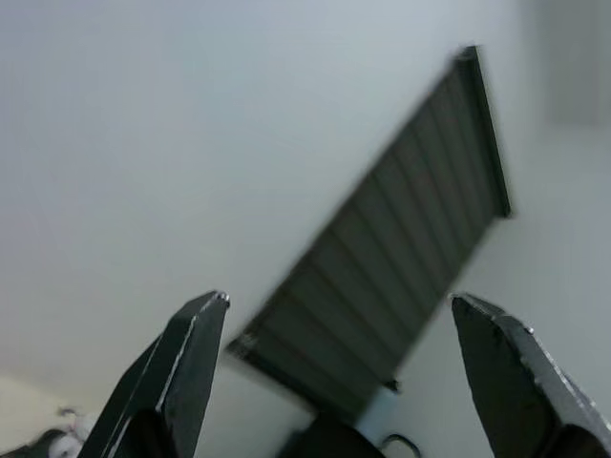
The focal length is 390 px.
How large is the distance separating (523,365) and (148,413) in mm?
70

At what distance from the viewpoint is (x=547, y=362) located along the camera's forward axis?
7.5 centimetres

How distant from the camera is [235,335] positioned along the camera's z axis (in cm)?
100.1

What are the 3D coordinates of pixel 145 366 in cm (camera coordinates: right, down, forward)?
(-3.1, 2.7, 7.5)

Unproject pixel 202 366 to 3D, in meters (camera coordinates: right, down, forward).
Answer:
(-0.027, 0.035, 0.099)

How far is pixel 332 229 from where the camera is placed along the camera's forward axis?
3.725 ft

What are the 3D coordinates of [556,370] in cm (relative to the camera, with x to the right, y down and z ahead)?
(4.7, 2.7, 7.3)

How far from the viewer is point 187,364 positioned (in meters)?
0.082

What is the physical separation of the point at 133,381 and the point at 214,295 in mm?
44

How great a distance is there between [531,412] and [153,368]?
0.237ft

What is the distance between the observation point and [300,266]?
1089mm

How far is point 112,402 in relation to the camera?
7.1 centimetres

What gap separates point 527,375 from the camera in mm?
74

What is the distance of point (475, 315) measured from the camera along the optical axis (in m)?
0.098

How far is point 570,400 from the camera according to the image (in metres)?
0.068

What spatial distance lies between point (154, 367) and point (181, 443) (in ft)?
0.058
